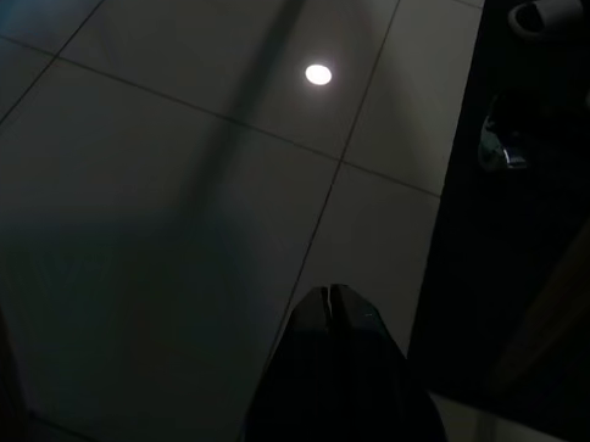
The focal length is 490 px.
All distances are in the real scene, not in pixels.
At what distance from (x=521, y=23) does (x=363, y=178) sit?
2.041ft

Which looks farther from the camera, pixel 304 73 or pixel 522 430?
pixel 304 73

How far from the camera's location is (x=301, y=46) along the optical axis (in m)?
1.04

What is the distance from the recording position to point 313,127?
0.94 meters

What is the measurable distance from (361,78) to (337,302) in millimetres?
991

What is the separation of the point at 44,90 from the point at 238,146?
0.37 m

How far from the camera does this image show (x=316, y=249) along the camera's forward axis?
82.4cm

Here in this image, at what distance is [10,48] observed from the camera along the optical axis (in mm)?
925

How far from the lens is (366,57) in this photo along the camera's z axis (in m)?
1.05

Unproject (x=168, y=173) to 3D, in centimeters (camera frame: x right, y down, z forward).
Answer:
(-21.9, -8.2, 85.0)

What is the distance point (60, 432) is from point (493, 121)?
93.3cm

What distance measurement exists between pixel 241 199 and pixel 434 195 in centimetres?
35.6

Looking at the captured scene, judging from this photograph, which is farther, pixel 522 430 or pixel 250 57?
pixel 250 57

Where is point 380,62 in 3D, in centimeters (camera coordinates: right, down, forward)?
(18.2, -33.6, 105.3)

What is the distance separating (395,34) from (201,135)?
20.27 inches

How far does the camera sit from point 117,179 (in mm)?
831

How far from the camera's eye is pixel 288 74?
99.5 cm

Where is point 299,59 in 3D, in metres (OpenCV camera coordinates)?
(0.008, -0.333, 1.022)

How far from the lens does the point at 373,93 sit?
1008 millimetres

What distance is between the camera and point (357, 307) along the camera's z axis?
86 millimetres
